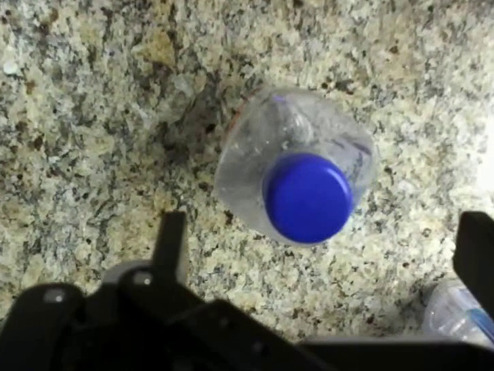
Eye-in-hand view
I'm trying to figure out if the speckled stone counter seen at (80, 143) or the blue cap is closer to the camera. Which? blue cap
Find the true width of the blue cap. I need it in millimeters. 31
